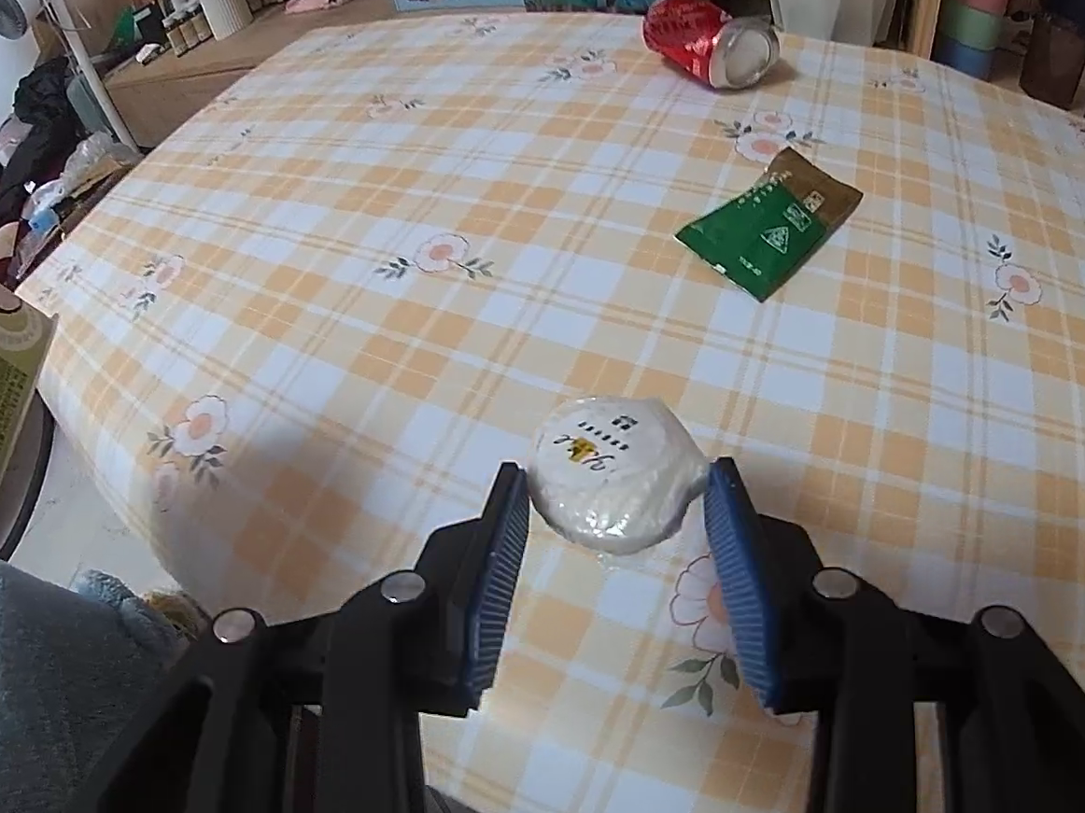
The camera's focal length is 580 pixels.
If the camera had to dodge the crushed red can @ <711, 39>, which way should it dodge, right or left?
Answer:
Left.
Plotting raw top-origin pixel (x, y) centers on a standard y-up chart, which point sits nearer the chart's bottom, the crushed red can @ <711, 39> or the round white wrapped packet @ <612, 473>?
Answer:
The crushed red can.
